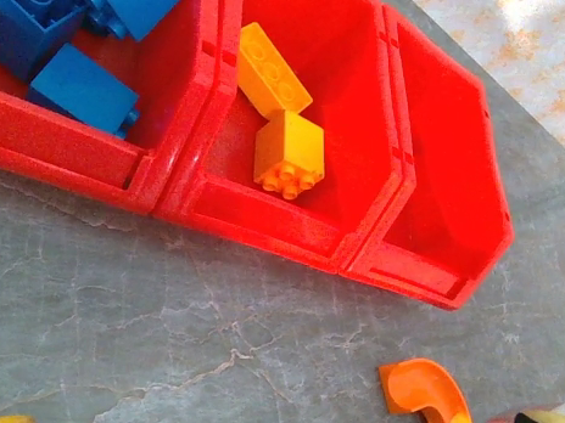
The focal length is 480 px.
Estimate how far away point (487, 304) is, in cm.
44.0
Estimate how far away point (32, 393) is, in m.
0.194
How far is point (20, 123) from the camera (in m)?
0.182
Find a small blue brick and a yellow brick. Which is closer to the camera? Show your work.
Small blue brick: pixel (72, 86), depth ≈ 20.8 cm
Yellow brick: pixel (269, 83), depth ≈ 30.8 cm
Comparison: 20.8 < 30.8
Answer: small blue brick
